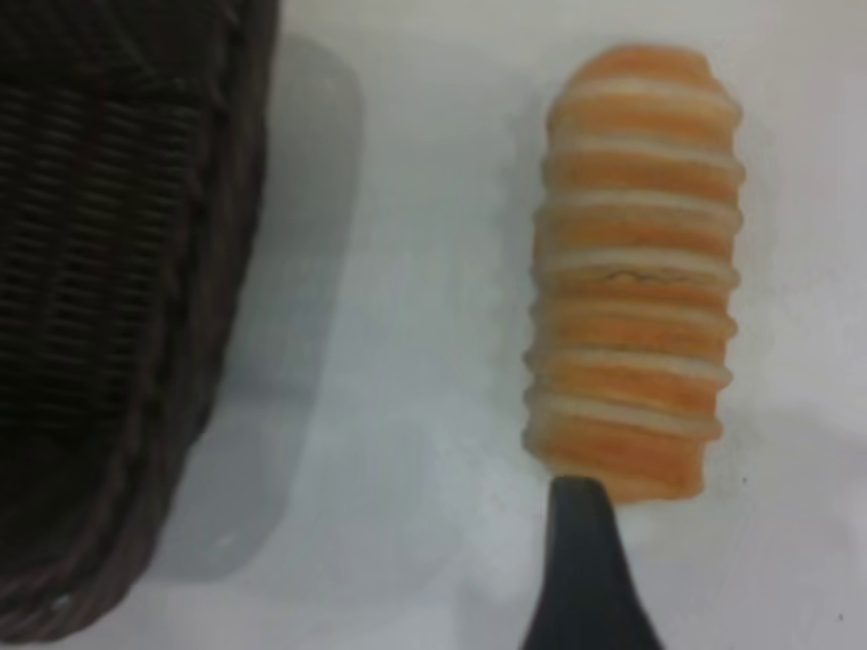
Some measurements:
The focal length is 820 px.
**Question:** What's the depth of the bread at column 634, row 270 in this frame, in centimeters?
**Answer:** Roughly 25.0 centimeters from the viewpoint.

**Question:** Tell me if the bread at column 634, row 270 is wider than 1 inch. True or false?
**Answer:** True.

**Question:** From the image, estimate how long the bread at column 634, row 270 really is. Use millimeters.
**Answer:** Around 150 millimeters, longest side.

